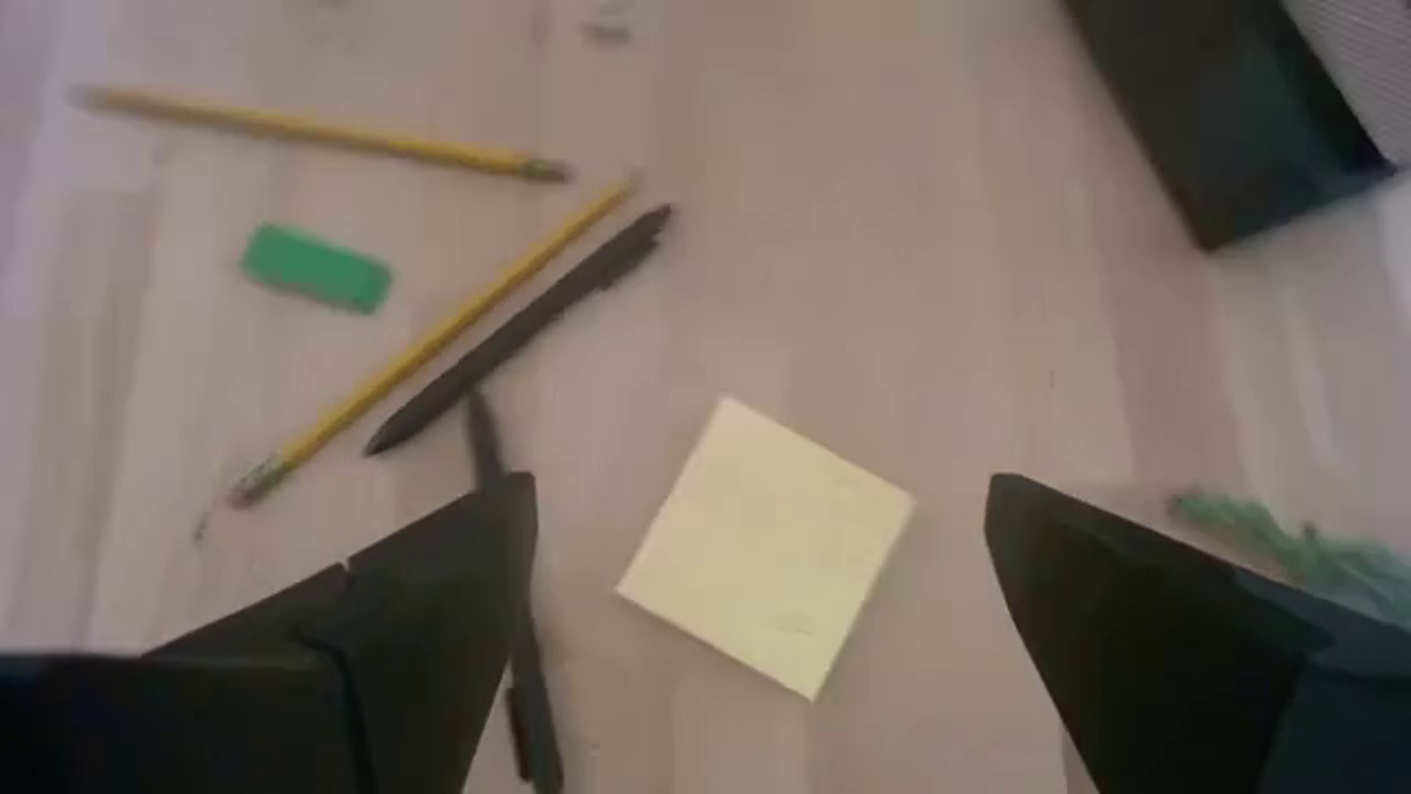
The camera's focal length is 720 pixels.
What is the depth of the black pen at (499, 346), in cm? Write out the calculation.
True span ≈ 14.0 cm
Endpoints: (363, 451), (666, 220)
Span in the image = √((666 - 363)² + (451 - 220)²) = 381 px
Distance from the camera = focal length · true span / span in the image = 720 · 14.0 / 381 = 26.5 cm
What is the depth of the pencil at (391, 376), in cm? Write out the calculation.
True span ≈ 18.3 cm
Endpoints: (233, 501), (631, 187)
Span in the image = √((631 - 233)² + (501 - 187)²) = 507 px
Distance from the camera = focal length · true span / span in the image = 720 · 18.3 / 507 = 26.0 cm
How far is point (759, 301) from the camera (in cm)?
28.3
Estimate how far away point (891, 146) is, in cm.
30.7
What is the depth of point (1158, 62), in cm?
31.2
